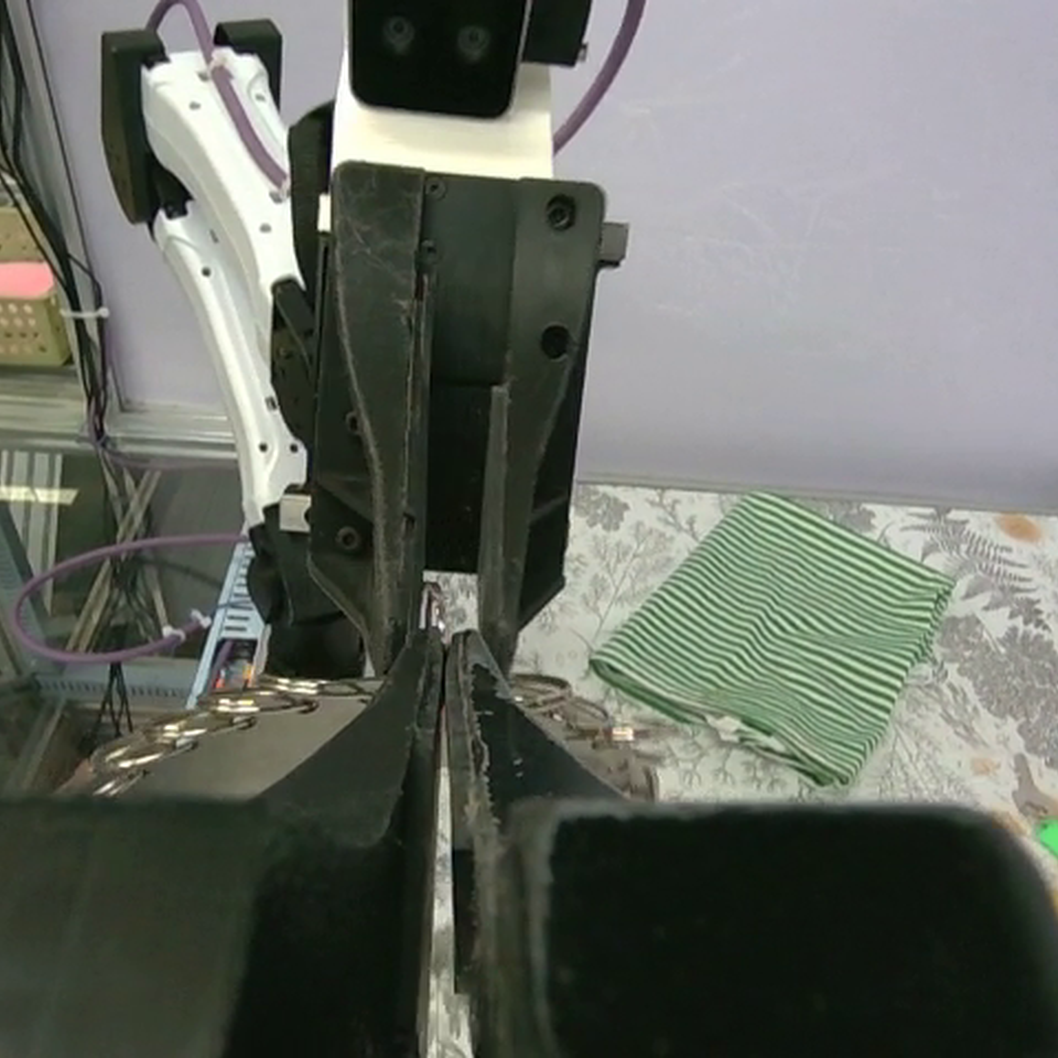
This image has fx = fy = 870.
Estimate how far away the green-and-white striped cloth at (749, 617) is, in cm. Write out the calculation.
Physical size ≈ 18.6 cm
Opposite edges: (669, 579), (899, 690)
Size in the image = √((899 - 669)² + (690 - 579)²) = 255 px
Depth = focal length × physical size / size in the image = 870 × 18.6 / 255 = 63.5 cm
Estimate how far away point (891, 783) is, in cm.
58.1
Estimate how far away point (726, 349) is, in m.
0.79
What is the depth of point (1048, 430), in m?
0.84
